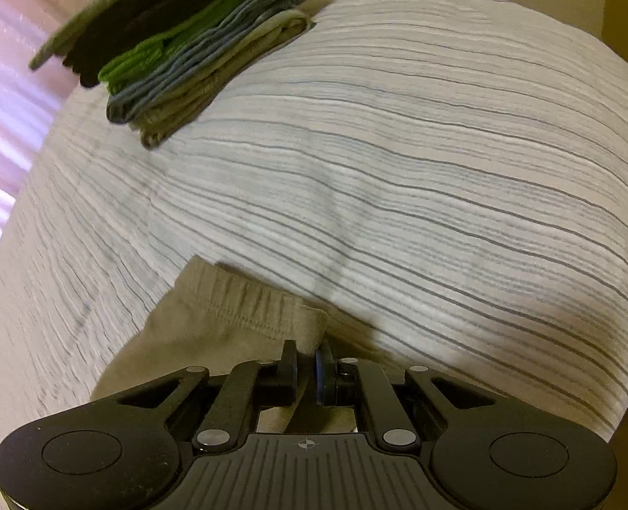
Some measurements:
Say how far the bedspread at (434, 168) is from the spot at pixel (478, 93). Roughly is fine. 0.08 m
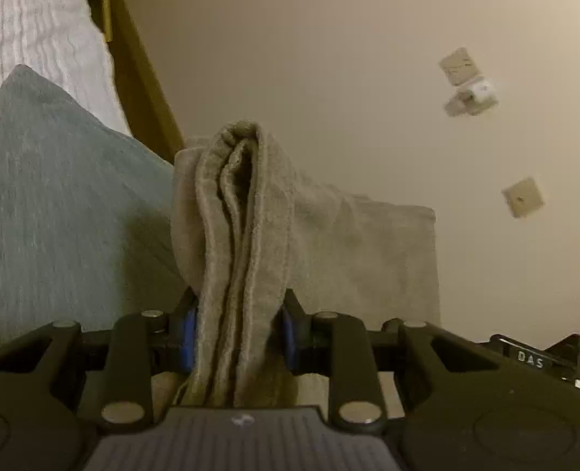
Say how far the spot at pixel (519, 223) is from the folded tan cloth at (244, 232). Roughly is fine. 1.06 m
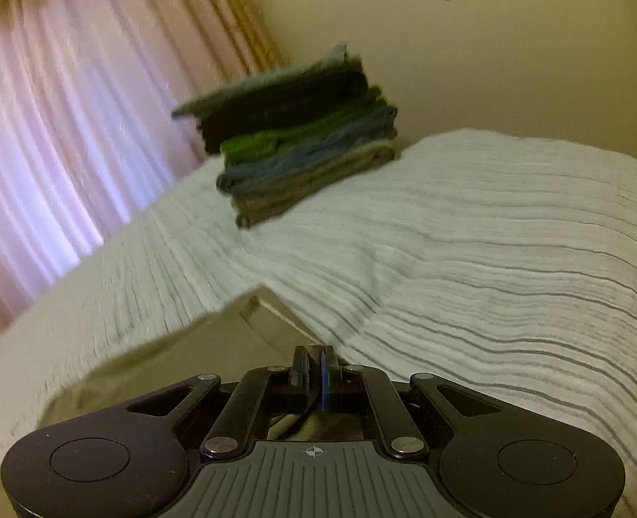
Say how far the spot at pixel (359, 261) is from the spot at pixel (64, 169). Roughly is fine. 1.87 m
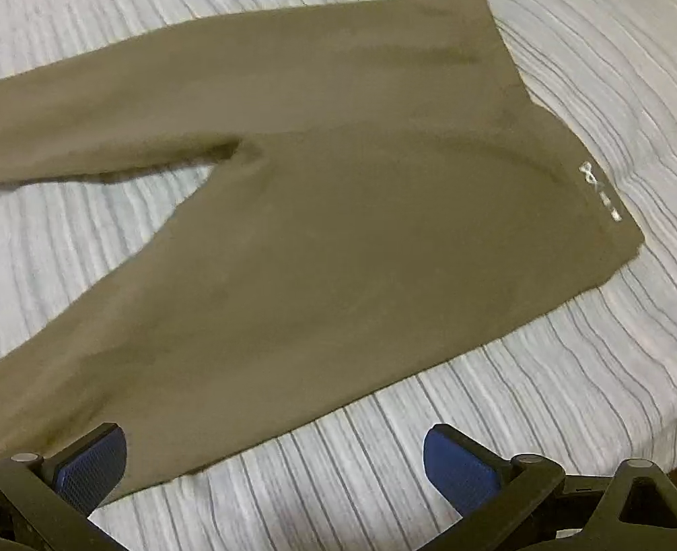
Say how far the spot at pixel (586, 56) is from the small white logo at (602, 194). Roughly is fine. 0.16 m
